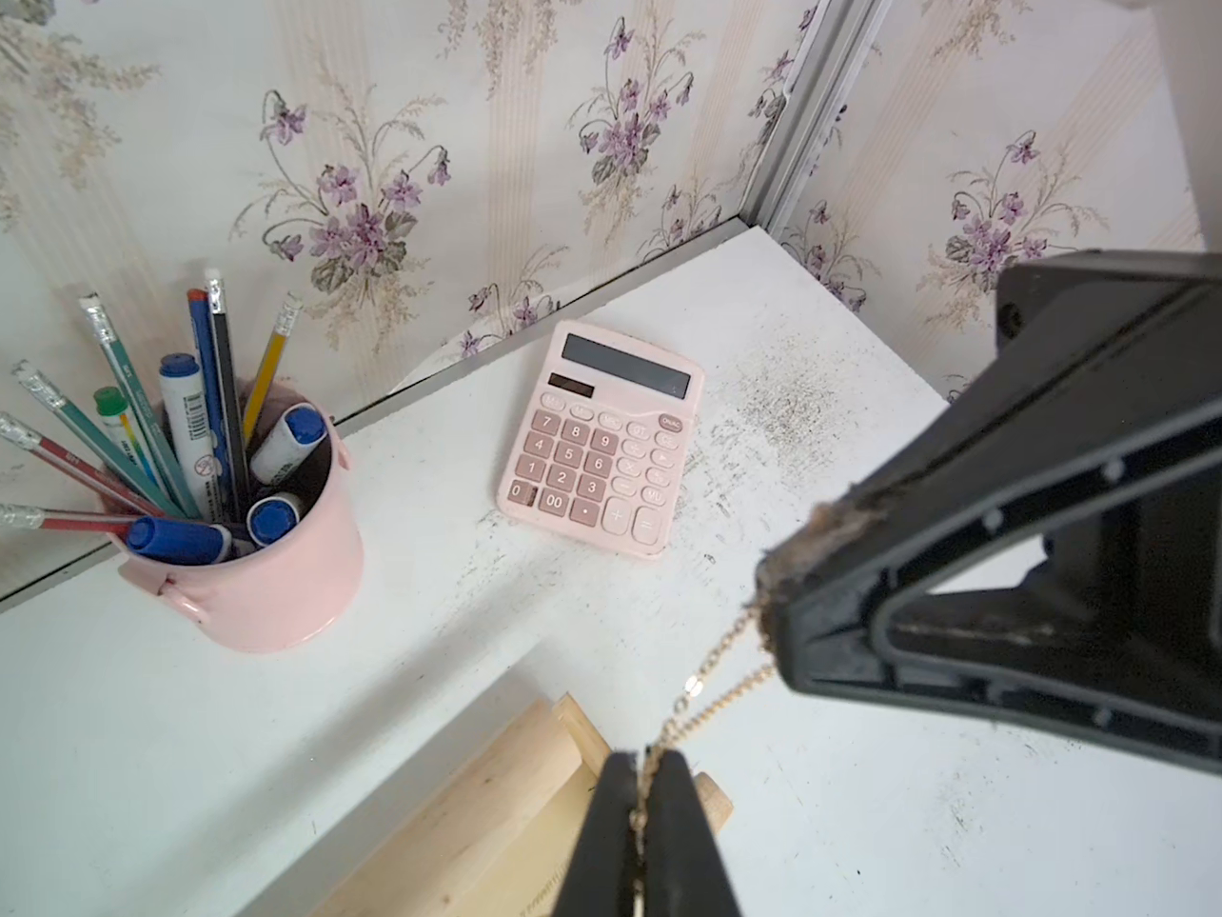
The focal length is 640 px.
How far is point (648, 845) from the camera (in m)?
0.075
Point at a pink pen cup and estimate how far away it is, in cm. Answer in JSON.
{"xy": [269, 599], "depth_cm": 30.3}
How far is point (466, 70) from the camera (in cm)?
35.7
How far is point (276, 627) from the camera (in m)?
0.332
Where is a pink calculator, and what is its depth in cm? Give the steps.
Position in the image: (593, 471)
Edges: (575, 537), (639, 340)
Apparent span = √((639 − 575)² + (537 − 340)²) = 207 px
Real span ≈ 14.7 cm
Depth = focal length × real span ÷ apparent span = 640 × 14.7 ÷ 207 = 45.4 cm
